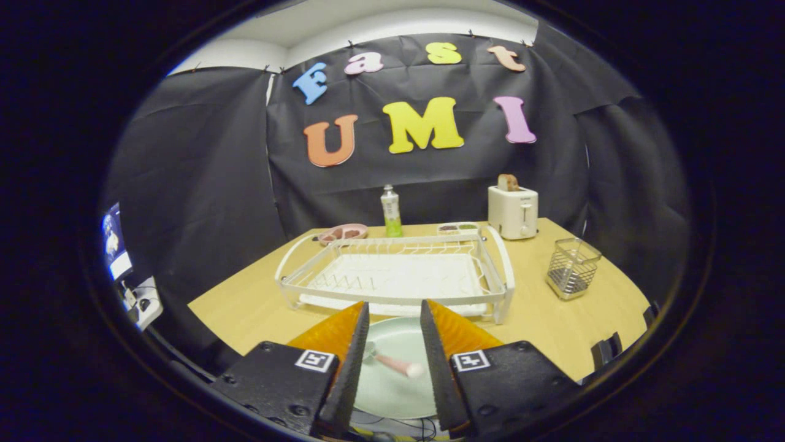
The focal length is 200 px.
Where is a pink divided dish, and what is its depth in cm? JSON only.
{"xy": [343, 232], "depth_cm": 78.8}
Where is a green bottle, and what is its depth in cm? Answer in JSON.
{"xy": [390, 212], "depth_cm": 68.4}
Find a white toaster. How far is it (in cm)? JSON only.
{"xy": [513, 212], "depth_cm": 52.7}
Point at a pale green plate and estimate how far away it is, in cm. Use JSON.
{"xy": [395, 344], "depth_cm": 24.0}
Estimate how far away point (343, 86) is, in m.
0.777
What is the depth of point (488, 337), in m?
0.084
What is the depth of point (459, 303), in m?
0.257
